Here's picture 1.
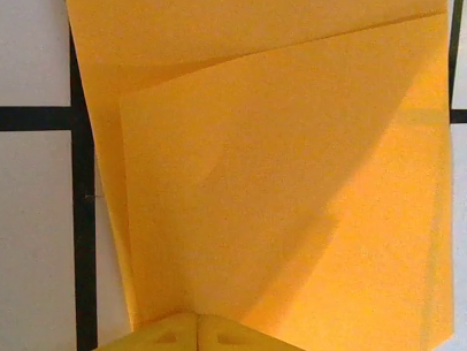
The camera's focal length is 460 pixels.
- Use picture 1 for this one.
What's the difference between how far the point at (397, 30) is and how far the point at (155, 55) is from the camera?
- About 3.3 cm
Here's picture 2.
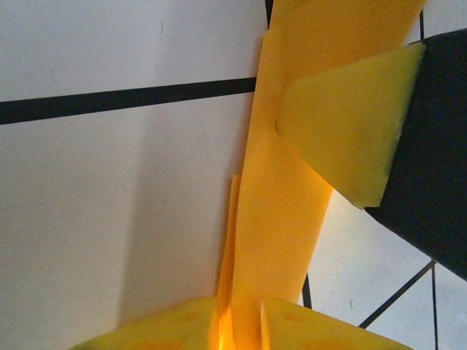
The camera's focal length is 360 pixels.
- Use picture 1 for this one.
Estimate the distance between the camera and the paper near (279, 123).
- About 9.8 cm
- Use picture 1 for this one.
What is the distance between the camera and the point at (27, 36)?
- About 6.8 cm
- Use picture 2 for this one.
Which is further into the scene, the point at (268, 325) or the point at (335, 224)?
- The point at (335, 224)
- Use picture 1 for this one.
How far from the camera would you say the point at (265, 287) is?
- About 10.3 cm
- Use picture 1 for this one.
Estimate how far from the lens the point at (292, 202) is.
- About 10.4 cm
